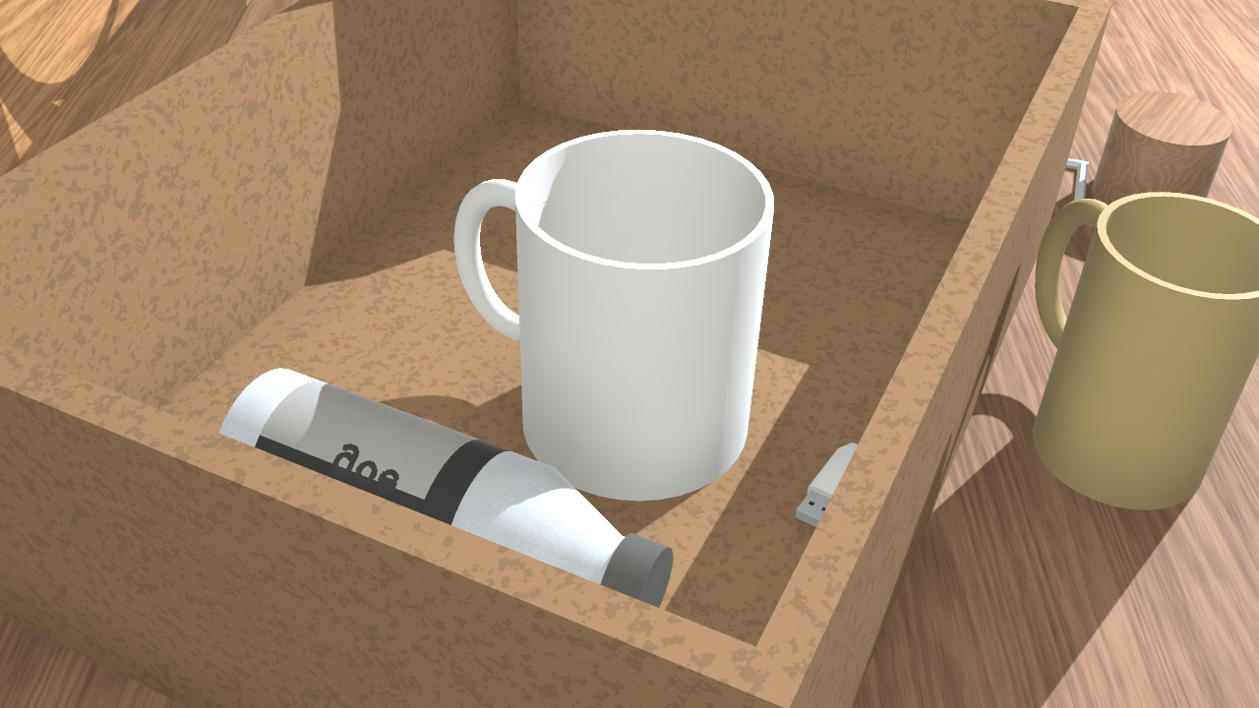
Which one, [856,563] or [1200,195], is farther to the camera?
[1200,195]

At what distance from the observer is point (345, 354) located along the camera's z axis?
0.529m

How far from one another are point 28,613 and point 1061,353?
14.67 inches

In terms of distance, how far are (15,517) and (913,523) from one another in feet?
0.904

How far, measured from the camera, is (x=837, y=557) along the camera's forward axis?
295mm

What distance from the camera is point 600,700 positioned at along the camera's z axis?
0.291 m

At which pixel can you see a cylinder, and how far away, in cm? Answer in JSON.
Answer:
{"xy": [1161, 147], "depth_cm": 60.4}

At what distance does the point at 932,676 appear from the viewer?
415mm

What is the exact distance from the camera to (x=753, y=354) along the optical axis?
1.515ft

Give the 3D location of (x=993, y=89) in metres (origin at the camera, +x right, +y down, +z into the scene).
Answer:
(0.166, -0.120, 0.576)

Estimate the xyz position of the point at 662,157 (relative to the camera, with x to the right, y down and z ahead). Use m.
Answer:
(0.012, -0.073, 0.474)

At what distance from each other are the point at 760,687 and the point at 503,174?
420 mm

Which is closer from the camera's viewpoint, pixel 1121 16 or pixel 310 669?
pixel 310 669

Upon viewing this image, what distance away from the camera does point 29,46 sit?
99.9 centimetres

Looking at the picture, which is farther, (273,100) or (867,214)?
(867,214)

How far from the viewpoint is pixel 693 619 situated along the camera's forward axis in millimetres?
427

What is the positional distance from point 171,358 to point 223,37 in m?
1.085

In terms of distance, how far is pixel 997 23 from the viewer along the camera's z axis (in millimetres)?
558
